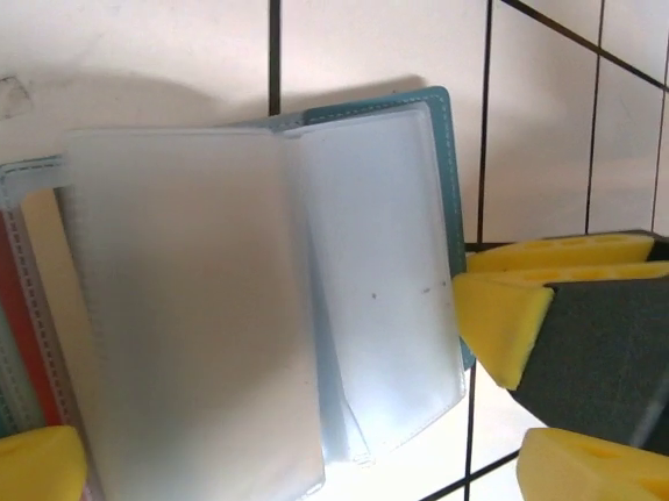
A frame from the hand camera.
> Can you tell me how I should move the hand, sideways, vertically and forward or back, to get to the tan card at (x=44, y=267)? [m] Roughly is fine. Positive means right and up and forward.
-0.05, 0.04, 0.01
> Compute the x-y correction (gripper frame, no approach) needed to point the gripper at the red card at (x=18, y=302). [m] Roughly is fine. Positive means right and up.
-0.06, 0.03
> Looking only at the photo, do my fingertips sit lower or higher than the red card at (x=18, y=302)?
lower
